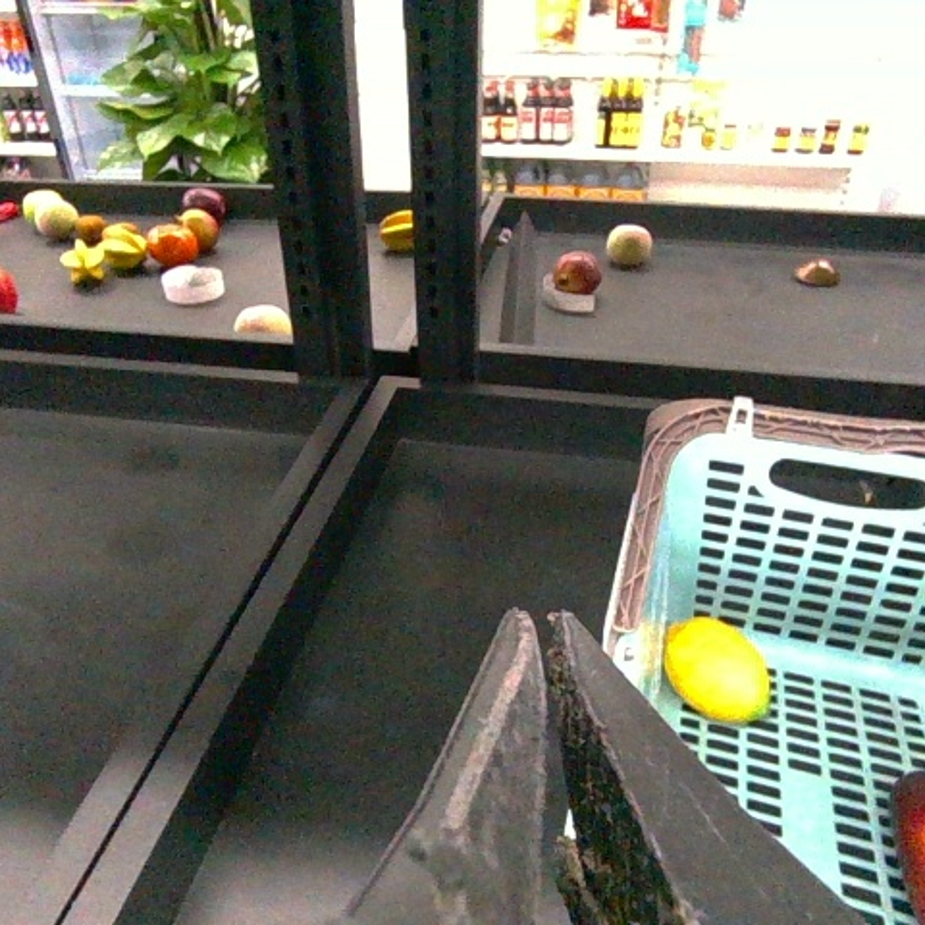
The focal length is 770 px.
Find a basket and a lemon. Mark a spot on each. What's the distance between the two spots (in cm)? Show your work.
Basket: pixel (893, 559), depth: about 54.0 cm
Lemon: pixel (717, 669), depth: about 53.3 cm
Difference across the image: about 14.8 cm
Depth difference = 54.0 - 53.3 = 0.7 cm
Distance = sqrt(difference across the image^2 + depth difference^2) = sqrt(14.8^2 + 0.7^2) = 14.8 cm
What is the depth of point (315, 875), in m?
0.463
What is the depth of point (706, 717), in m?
0.550
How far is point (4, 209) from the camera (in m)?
1.665
